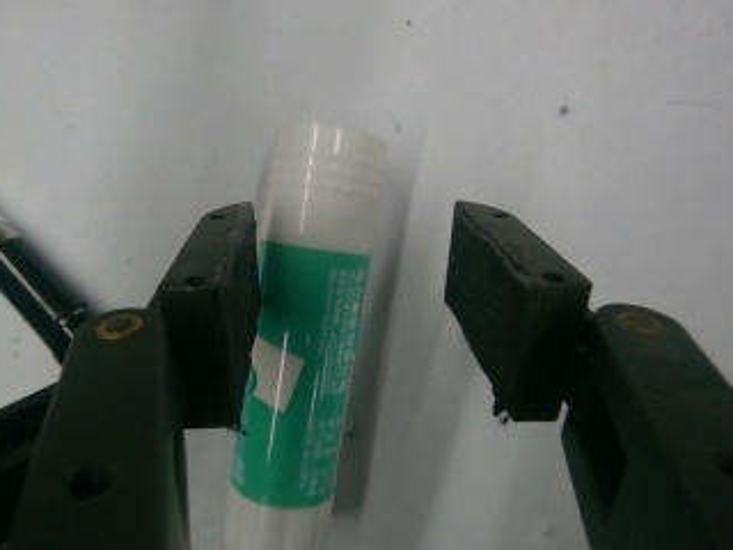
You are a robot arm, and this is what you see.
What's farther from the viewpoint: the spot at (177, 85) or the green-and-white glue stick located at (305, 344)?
spot at (177, 85)

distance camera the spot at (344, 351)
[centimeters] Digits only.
10.9

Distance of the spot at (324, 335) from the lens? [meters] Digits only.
0.104

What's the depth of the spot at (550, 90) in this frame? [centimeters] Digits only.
12.1

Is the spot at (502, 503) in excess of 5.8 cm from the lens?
Yep.

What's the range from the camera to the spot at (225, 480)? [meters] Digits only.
0.133

